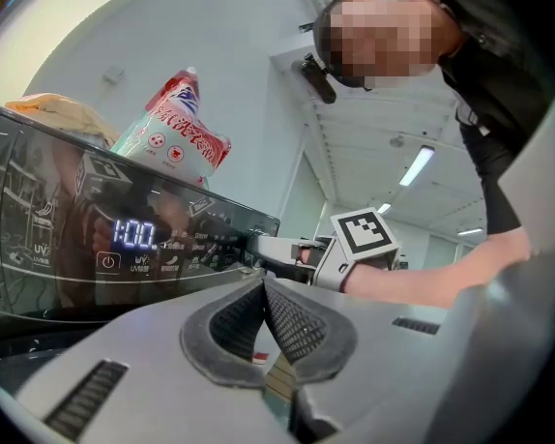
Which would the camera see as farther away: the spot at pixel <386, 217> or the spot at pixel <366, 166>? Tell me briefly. The spot at pixel <386, 217>, by depth.
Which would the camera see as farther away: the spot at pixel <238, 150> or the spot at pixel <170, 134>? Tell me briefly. The spot at pixel <238, 150>, by depth.
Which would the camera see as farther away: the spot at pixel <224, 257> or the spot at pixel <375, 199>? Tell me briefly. The spot at pixel <375, 199>, by depth.
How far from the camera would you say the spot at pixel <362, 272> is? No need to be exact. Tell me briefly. 0.14 meters.
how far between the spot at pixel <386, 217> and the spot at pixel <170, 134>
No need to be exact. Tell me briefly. ~6.39 meters
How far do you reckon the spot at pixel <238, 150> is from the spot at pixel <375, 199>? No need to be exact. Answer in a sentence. That's roughly 4.73 meters.
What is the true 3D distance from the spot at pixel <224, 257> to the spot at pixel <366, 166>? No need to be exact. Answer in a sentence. It's about 3.51 meters.
